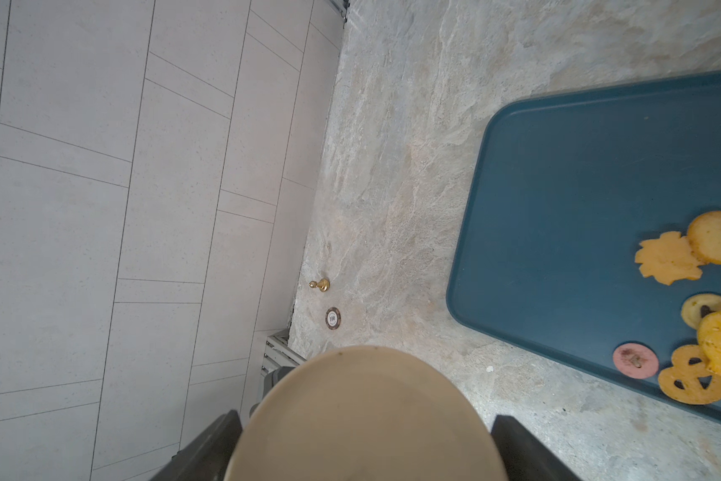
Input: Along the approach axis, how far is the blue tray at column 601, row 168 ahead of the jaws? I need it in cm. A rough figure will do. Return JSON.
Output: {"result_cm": 25}
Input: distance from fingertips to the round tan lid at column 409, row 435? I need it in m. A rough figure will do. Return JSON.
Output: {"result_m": 0.02}
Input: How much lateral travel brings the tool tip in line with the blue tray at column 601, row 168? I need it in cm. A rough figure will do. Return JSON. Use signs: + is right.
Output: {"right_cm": 25}
